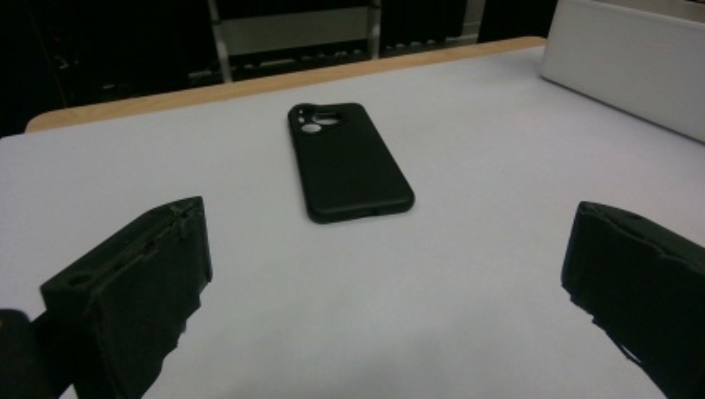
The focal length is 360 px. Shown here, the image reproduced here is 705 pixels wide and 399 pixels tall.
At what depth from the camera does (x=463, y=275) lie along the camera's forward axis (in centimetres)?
21.6

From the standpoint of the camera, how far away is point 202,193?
0.270 meters

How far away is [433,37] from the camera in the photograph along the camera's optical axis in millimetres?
2521

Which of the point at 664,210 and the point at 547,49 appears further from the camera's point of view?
the point at 547,49

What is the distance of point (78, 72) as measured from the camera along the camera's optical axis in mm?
1475

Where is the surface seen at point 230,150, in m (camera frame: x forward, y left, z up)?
(0.316, 0.107, 0.044)

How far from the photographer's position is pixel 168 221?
0.074m

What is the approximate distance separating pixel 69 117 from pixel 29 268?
0.259 meters

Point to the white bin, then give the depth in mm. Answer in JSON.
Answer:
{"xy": [624, 57], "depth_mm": 367}

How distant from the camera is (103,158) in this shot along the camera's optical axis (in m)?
0.301

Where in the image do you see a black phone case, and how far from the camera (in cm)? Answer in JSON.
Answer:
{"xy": [350, 162], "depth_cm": 28.7}

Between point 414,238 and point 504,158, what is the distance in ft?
0.439

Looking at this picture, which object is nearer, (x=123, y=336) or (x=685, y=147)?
(x=123, y=336)

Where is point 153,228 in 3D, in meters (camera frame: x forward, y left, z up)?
(0.072, 0.040, -0.006)

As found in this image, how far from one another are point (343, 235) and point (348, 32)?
177.3 cm

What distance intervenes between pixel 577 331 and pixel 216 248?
21.2 centimetres

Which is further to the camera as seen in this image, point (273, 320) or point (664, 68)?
point (664, 68)

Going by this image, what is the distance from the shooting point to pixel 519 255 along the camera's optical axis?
0.229 meters

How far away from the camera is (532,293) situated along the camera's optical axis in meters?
0.207
